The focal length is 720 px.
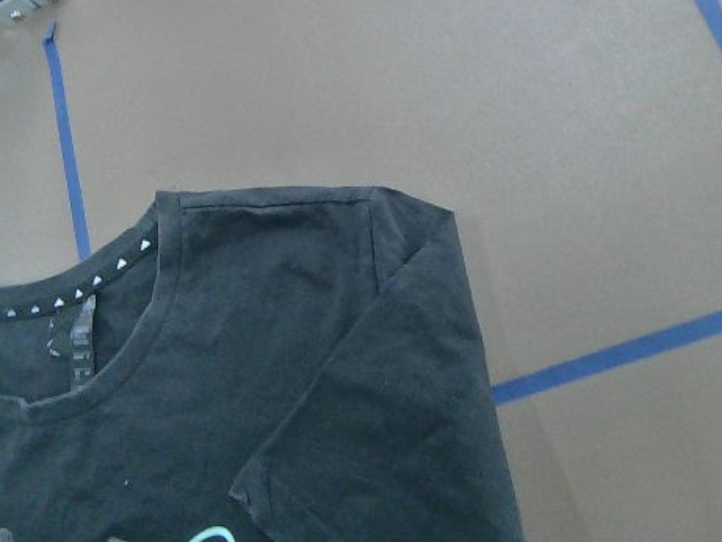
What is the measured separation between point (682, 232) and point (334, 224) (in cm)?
18.1

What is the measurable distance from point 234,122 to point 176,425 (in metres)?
0.191

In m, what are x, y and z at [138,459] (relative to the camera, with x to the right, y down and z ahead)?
(-0.130, 0.110, 0.424)

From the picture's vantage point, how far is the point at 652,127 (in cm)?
37.8

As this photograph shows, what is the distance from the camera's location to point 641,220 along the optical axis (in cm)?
37.0

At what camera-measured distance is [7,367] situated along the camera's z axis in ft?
1.531

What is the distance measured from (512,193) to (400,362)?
110 mm

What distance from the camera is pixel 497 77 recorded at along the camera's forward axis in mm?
411

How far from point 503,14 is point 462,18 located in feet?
0.078

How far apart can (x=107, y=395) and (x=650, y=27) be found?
0.374m

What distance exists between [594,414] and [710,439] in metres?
0.050

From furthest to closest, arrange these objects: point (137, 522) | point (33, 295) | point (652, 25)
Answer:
point (33, 295) → point (137, 522) → point (652, 25)

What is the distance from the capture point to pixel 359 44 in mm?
444

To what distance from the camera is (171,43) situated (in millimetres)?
489

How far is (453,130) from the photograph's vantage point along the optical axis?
413 mm

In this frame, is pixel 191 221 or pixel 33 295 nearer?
pixel 191 221

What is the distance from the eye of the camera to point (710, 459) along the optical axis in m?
0.339

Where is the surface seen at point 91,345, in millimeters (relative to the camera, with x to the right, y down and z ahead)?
(-168, 46, 446)

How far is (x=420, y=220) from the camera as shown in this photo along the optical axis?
1.322 ft

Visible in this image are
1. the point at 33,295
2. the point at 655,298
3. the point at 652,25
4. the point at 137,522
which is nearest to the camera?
the point at 655,298

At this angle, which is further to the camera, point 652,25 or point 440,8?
point 440,8

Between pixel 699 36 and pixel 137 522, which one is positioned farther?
pixel 137 522

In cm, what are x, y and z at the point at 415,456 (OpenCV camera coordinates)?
(2.7, 9.3, 36.8)
